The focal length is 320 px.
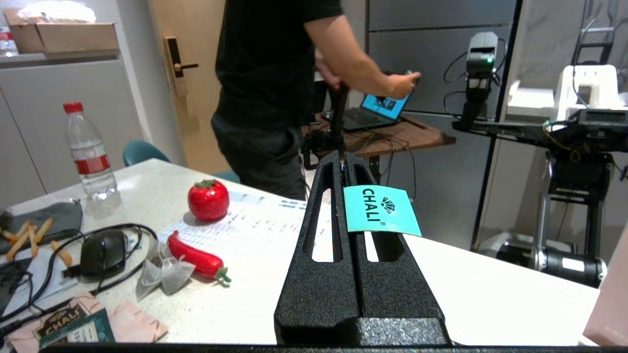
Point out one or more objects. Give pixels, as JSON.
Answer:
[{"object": "teal CHALI tag", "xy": [380, 211]}]

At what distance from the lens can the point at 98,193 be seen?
0.698 metres

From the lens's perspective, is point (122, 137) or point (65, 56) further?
point (122, 137)

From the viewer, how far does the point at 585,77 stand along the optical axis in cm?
106.9

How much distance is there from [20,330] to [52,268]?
13.4cm

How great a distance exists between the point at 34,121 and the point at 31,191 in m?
0.340

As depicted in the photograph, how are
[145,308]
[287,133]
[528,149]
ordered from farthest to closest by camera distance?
1. [528,149]
2. [287,133]
3. [145,308]

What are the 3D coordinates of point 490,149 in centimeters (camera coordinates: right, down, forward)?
(84.6, -14.9, 153.3)

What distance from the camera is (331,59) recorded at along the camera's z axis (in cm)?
83.5

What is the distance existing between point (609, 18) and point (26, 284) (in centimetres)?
164.4

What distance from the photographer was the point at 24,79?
1443 millimetres

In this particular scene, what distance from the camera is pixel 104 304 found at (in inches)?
16.80

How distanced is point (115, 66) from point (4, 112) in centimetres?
53.5

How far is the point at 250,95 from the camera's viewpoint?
2.937 ft

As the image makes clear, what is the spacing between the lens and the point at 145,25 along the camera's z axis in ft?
6.843

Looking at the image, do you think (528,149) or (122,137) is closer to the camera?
(528,149)

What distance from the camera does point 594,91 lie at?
42.03 inches

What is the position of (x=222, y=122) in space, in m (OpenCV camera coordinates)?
(-0.275, -0.172, 0.949)
